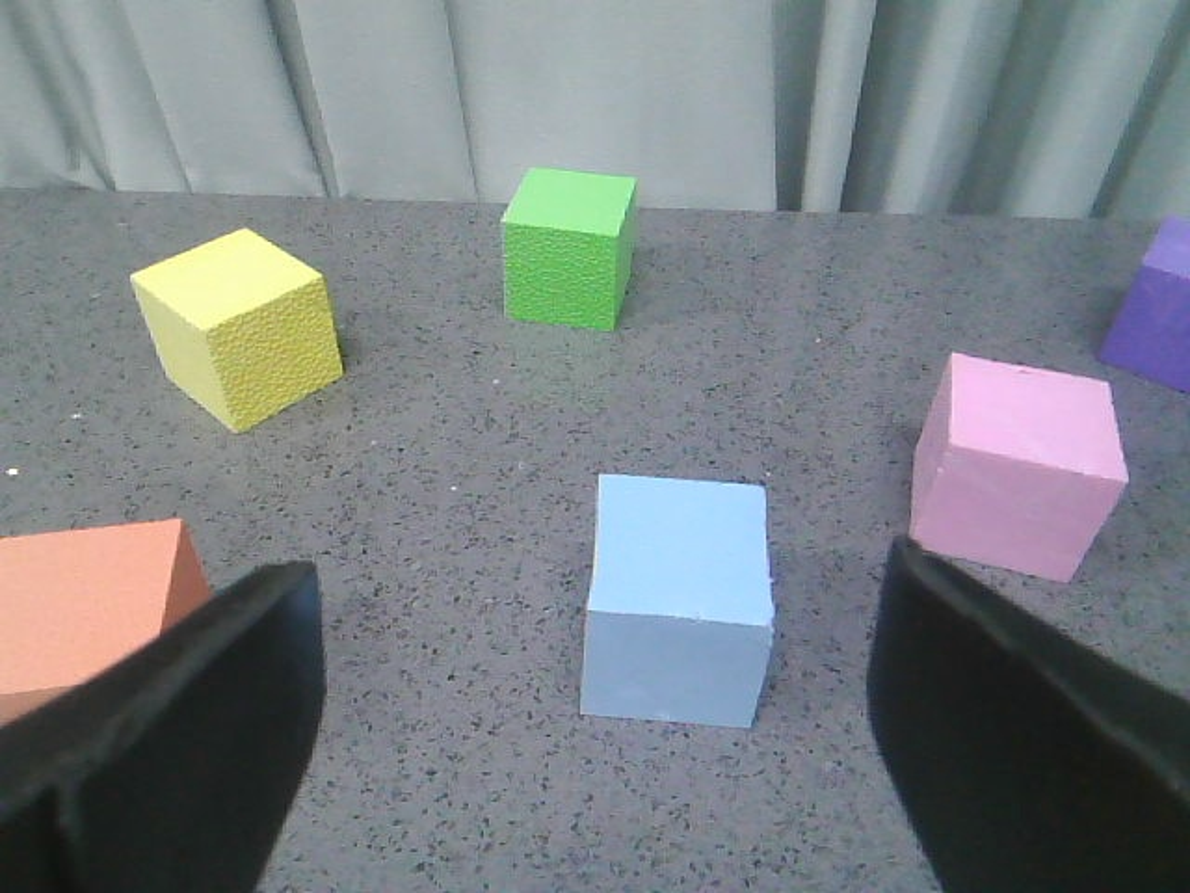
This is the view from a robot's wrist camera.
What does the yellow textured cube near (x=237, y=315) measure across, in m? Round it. 0.09 m.
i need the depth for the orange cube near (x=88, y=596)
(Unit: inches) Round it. 11 in.
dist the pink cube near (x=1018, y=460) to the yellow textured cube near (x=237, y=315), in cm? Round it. 32 cm.
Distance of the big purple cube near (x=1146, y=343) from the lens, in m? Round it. 0.46 m.
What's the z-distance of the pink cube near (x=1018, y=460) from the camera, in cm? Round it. 34 cm.
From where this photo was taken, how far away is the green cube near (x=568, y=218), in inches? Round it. 18 in.
